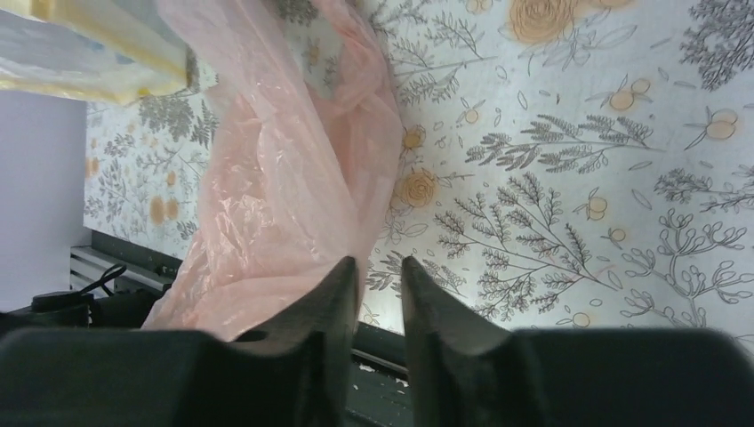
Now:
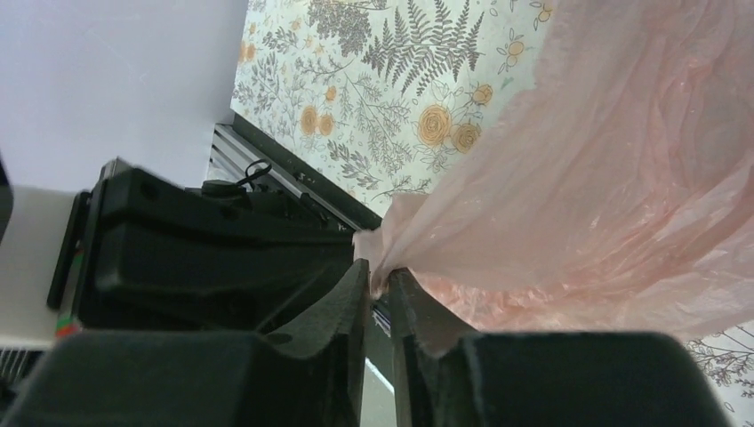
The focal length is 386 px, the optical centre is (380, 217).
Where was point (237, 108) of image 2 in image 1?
[91, 224]
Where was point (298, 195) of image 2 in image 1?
[159, 288]
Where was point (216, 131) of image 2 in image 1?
[73, 254]
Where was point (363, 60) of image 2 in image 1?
[191, 140]
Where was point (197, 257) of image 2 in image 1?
out of view
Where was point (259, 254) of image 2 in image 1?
moved
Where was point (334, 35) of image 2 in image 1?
[164, 126]
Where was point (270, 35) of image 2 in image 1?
[110, 144]
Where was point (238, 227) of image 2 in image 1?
moved
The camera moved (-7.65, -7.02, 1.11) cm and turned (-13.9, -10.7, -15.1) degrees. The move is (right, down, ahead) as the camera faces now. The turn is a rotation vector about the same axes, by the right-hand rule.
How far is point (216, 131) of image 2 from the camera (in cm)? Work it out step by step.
In image 1: (73, 254)
Lens distortion: small
Corrected for the turn = (73, 254) rotated by (13.9, 10.7, 15.1) degrees = (182, 96)
Parallax in y = 96 − 131 = -35 px
Pixels from centre = 96 − 217 = -121 px
Depth = (focal length × move down − pixels from centre × move ahead) ÷ parallax = (386 × (-7.02) − (-121) × 1.11) ÷ (-35) = (-2709.72 − (-134.31)) ÷ (-35) = -2575.41 ÷ (-35) = 73.6 cm
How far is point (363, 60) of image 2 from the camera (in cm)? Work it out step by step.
In image 1: (191, 140)
Lens distortion: small
Corrected for the turn = (191, 140) rotated by (13.9, 10.7, 15.1) degrees = (299, 5)
Parallax in x = 299 − 363 = -64 px
Pixels from centre = 299 − 380 = -81 px
Depth = (focal length × move right − pixels from centre × move ahead) ÷ parallax = (386 × (-7.65) − (-81) × 1.11) ÷ (-64) = (-2952.9 − (-89.91)) ÷ (-64) = -2862.99 ÷ (-64) = 44.7 cm
